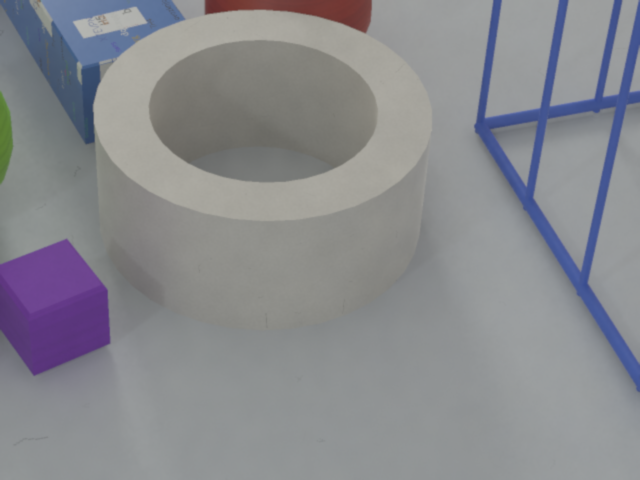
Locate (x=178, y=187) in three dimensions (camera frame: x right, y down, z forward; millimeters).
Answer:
(-44, -16, 521)

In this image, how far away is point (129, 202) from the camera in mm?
531

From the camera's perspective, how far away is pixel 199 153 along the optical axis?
1.985 ft

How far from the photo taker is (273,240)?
1.697 feet

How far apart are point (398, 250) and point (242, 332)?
5.9 cm

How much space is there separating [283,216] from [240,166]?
0.094 metres

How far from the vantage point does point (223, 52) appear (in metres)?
0.580

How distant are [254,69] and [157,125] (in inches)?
1.66

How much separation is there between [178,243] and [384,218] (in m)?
0.066

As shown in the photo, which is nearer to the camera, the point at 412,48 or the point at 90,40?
the point at 90,40

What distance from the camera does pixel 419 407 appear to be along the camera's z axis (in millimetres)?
523

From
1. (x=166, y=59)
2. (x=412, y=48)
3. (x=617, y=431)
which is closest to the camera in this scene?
(x=617, y=431)

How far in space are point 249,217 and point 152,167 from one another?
0.126ft

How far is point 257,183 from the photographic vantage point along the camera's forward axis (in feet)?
1.720

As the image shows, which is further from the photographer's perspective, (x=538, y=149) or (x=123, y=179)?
(x=538, y=149)

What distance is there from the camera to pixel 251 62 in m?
0.586

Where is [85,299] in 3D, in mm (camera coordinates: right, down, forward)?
(-72, 18, 515)

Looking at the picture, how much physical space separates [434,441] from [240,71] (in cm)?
15.6

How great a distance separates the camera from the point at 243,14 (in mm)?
591

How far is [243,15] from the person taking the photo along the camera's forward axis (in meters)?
0.591

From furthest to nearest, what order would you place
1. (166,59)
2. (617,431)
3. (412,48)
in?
(412,48) > (166,59) > (617,431)

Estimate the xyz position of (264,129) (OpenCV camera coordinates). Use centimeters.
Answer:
(-2.0, -4.0, 60.7)
